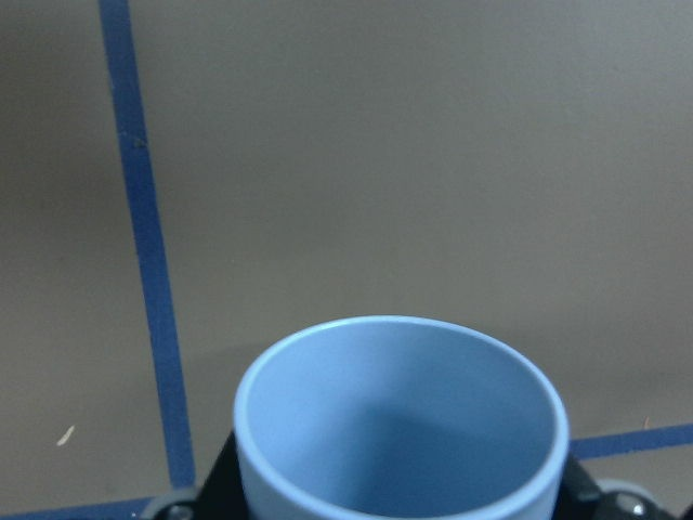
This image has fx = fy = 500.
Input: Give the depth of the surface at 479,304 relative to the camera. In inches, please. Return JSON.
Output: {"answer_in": 7.9}
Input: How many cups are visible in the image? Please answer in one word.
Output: One
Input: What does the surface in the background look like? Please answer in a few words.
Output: A plain greyish-brown surface
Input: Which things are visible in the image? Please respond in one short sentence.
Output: A light blue cup held by a dark gripper and strips of blue tape are visible.
